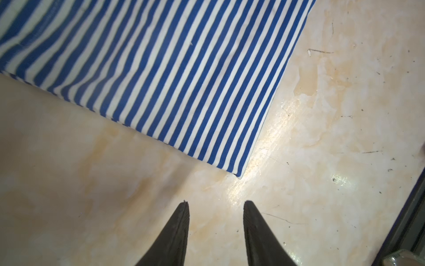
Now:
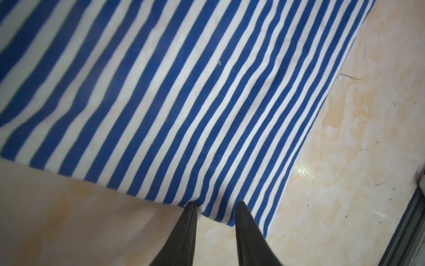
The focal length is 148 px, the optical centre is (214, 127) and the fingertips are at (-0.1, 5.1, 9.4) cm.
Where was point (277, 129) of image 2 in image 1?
[243, 90]
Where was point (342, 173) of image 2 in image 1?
[323, 137]
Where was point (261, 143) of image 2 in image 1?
[231, 102]
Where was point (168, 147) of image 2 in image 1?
[161, 102]
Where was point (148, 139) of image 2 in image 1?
[148, 95]
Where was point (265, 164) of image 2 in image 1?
[235, 118]
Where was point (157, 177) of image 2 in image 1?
[154, 121]
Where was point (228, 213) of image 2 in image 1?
[208, 154]
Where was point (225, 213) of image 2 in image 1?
[205, 154]
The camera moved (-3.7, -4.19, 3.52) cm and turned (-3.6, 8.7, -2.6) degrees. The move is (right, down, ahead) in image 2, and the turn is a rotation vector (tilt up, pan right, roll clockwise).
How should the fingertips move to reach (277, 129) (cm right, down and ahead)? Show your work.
In image 1: (243, 90)
Lens distortion: small
Without the rotation = (243, 90) rotated by (3.6, -8.7, 2.6) degrees = (222, 82)
Parallax in x = 222 - 277 = -55 px
Pixels from centre = 222 - 214 = 8 px
Depth = (focal length × move right - pixels from centre × move ahead) / parallax = (148 × (-3.7) - 8 × 3.52) / (-55) = (-547.6 - 28.16) / (-55) = -575.76 / (-55) = 10.5 cm
Right of the camera = (x - centre x) × depth / focal length = (277 - 214) × 10.5 / 148 = 4.5 cm
Down from the camera = (y - centre y) × depth / focal length = (129 - 127) × 10.5 / 148 = 0.1 cm
Offset = (right, down, depth) - fingertips = (4.5, 0.1, 10.5) - (-0.1, 5.1, 9.4) = (4.6, -5.0, 1.1) cm
Between the fingers? no
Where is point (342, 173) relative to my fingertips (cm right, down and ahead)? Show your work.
In image 1: (323, 137)
Lens distortion: small
Without the rotation = (323, 137) rotated by (3.6, -8.7, 2.6) degrees = (291, 131)
Parallax in x = 291 - 342 = -51 px
Pixels from centre = 291 - 214 = 77 px
Depth = (focal length × move right - pixels from centre × move ahead) / parallax = (148 × (-3.7) - 77 × 3.52) / (-51) = (-547.6 - 271.04) / (-51) = -818.64 / (-51) = 16.1 cm
Right of the camera ≈ 13.9 cm
Down from the camera ≈ 4.6 cm
Offset = (right, down, depth) - fingertips = (13.9, 4.6, 16.1) - (-0.1, 5.1, 9.4) = (14.0, -0.5, 6.7) cm
Between the fingers? no
